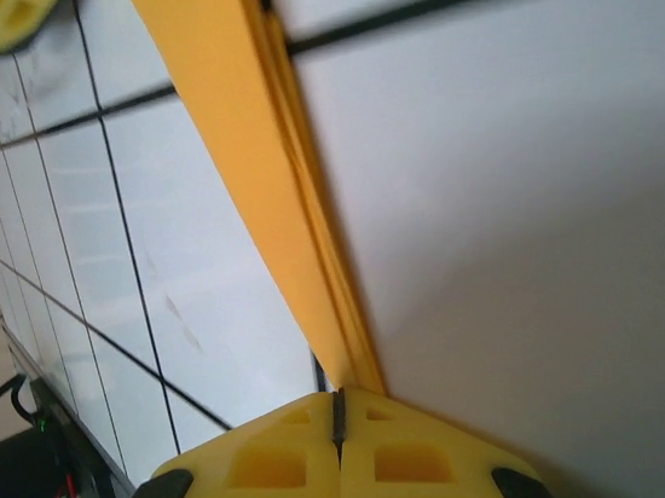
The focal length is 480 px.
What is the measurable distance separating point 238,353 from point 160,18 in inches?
3.36

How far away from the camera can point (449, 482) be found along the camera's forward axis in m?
0.065

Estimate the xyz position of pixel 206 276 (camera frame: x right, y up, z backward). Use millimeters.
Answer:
(-35, -8, -132)

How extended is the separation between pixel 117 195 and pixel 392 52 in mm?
132

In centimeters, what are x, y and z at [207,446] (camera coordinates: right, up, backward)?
(-1.8, -2.9, -7.0)

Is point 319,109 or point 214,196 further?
point 214,196

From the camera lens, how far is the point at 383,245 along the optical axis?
7.9 cm

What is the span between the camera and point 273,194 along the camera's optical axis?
0.303 feet

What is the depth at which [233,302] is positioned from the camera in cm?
12.4

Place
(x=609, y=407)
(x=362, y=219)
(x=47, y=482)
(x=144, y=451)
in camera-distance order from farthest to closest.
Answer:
(x=47, y=482), (x=144, y=451), (x=362, y=219), (x=609, y=407)

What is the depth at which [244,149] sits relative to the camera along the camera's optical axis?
0.096m

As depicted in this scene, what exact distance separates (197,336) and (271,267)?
0.195ft

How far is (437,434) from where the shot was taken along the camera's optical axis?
0.242 ft

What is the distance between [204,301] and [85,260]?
11.9 cm

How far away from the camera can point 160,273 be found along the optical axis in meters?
0.157

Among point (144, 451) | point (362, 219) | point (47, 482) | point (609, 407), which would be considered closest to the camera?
point (609, 407)

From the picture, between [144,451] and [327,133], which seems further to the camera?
[144,451]

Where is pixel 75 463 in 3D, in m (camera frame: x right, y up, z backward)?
(-0.198, -0.165, -0.366)

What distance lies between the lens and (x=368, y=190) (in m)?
0.079

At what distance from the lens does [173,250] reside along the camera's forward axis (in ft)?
0.472

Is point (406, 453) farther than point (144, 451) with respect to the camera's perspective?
No

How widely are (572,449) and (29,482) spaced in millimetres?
417

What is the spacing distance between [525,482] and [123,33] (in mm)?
140
